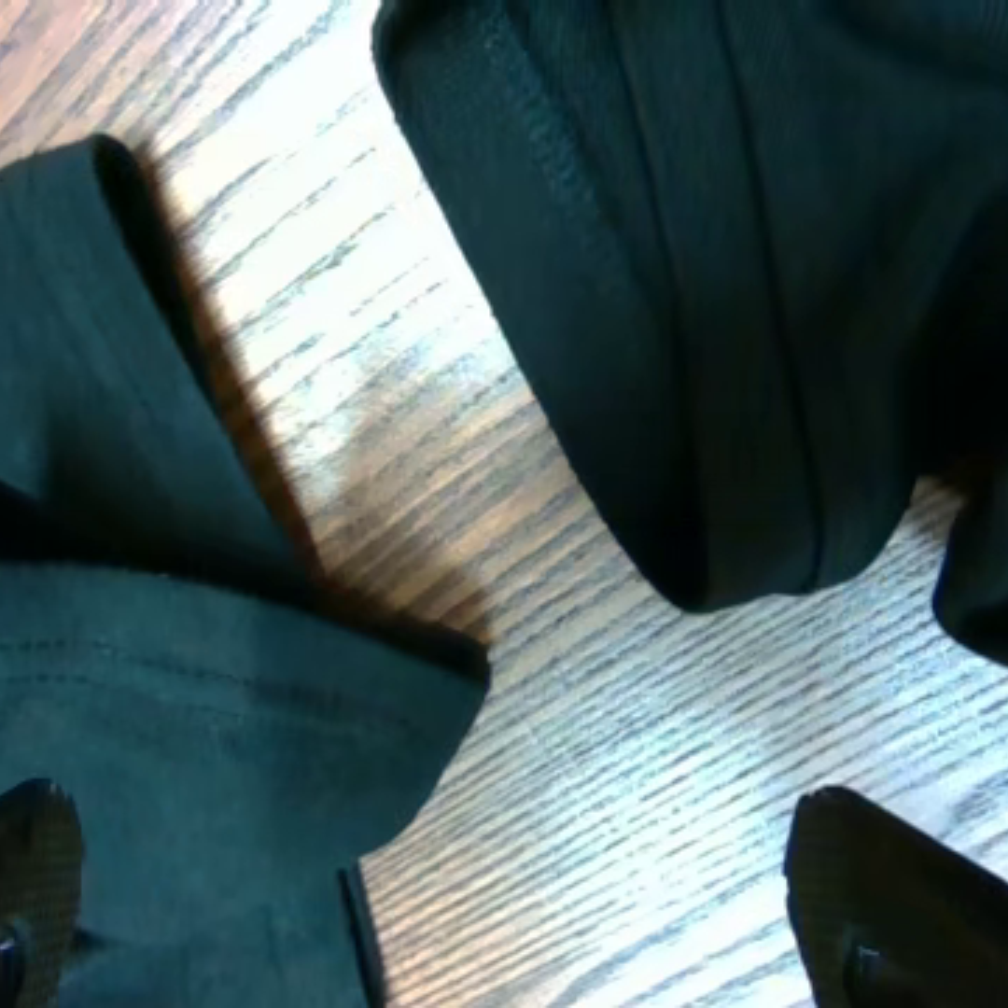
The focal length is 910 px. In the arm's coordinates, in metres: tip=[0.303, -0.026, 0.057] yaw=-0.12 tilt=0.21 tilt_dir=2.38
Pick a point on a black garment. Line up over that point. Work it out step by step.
Black garment: at (891, 242)
Spot straight below the gripper: (496, 588)
Offset right in the picture ~ 0.053 m
Offset up in the picture ~ 0.059 m
Picture right, in the arm's axes = (cos(yaw), sin(yaw)) = (cos(-0.12), sin(-0.12)) = (0.993, -0.120)
Picture up, in the arm's axes = (-sin(yaw), cos(yaw)) = (0.120, 0.993)
Move = offset right * picture right + offset up * picture up = 0.053 * (0.993, -0.120) + 0.059 * (0.120, 0.993) = (0.060, 0.052) m
Target = tip + move = (0.303, -0.026) + (0.060, 0.052) = (0.363, 0.026) m
Distance to move = sqrt(0.060**2 + 0.052**2) = 0.079 m
Lined up before the move (within 0.02 m)? 0.079 >= 0.02, so no
